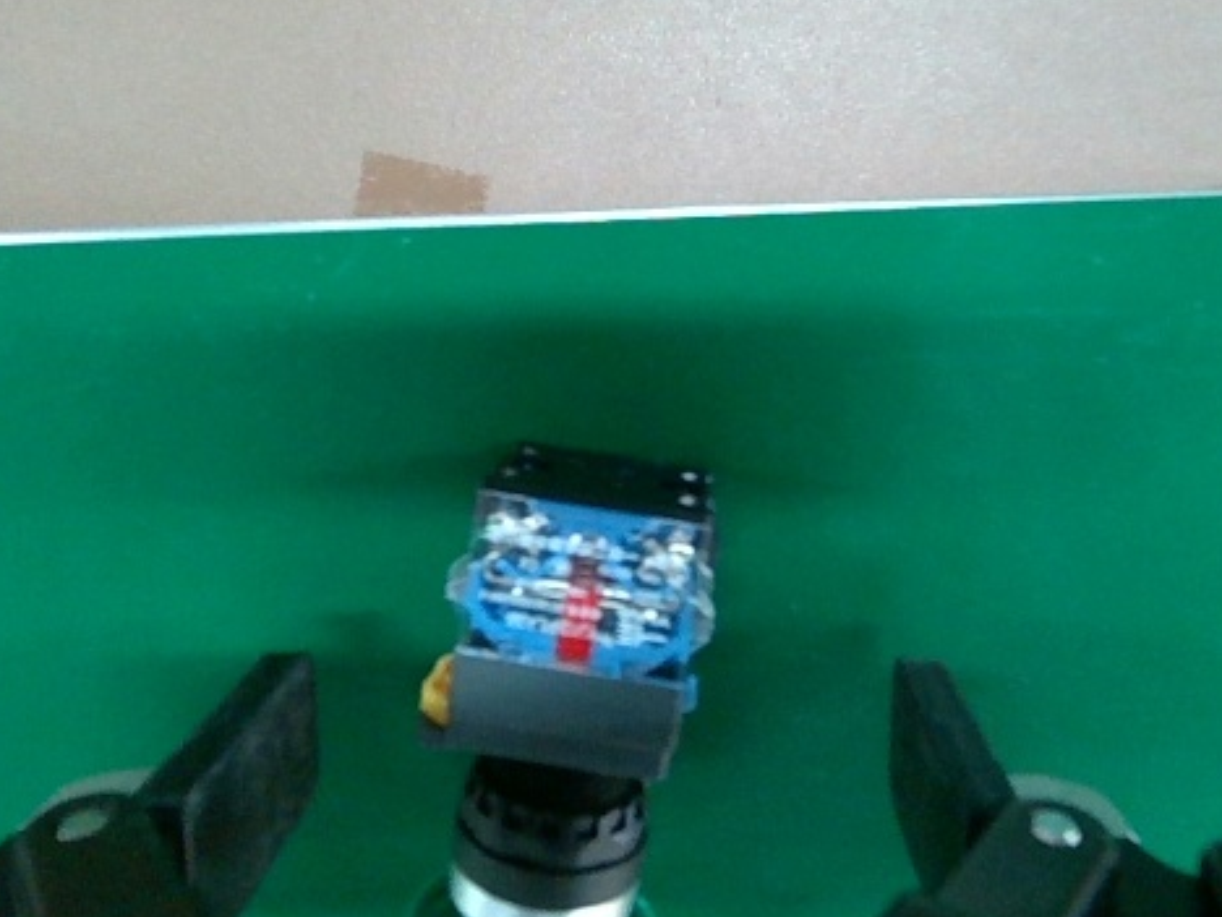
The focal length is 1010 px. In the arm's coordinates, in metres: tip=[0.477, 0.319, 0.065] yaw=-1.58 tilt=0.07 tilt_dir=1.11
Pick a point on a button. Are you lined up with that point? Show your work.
Button: pixel (578, 633)
Spot straight below the gripper: (613, 688)
Gap right in the picture: about 0.000 m
Gap up in the picture: about 0.021 m
Picture right, in the arm's axes = (cos(yaw), sin(yaw)) = (cos(-1.58), sin(-1.58)) = (-0.009, -1.000)
Picture up, in the arm's axes = (-sin(yaw), cos(yaw)) = (1.000, -0.009)
Move = gap right * picture right + gap up * picture up = 0.000 * (-0.009, -1.000) + 0.021 * (1.000, -0.009) = (0.021, 0.000) m
Goal = tip + move = (0.477, 0.319) + (0.021, 0.000) = (0.498, 0.319) m
Distance to move = sqrt(0.021^2 + 0.000^2) = 0.021 m
Lined up (within 0.02 m)? 0.021 >= 0.02, so no
